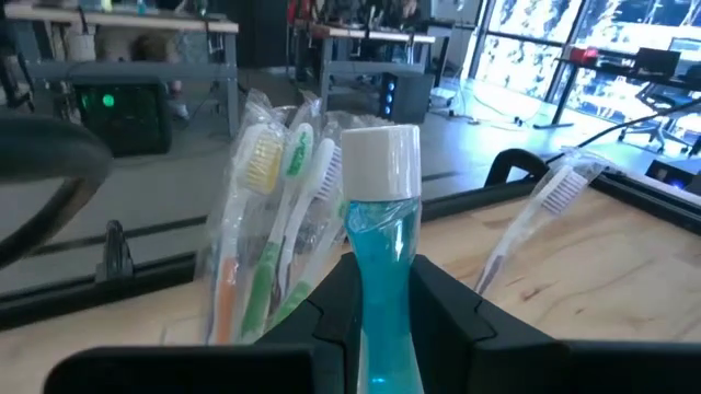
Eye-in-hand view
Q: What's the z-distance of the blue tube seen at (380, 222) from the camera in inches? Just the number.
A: 3.6
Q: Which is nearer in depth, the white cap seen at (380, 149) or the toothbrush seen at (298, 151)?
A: white cap
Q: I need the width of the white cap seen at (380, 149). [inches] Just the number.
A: 0.8
